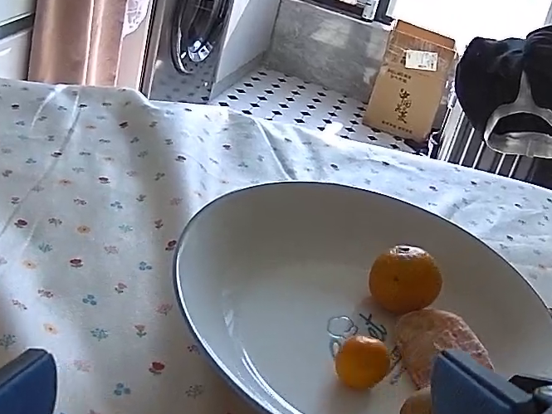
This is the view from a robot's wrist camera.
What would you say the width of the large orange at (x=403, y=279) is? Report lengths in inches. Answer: Around 1.6 inches across.
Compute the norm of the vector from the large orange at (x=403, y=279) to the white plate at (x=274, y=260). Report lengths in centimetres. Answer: Close to 7.2 centimetres.
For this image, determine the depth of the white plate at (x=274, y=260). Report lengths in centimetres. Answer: It's 34.0 centimetres away.
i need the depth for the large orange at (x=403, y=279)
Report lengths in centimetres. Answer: 32.8 centimetres from the camera.
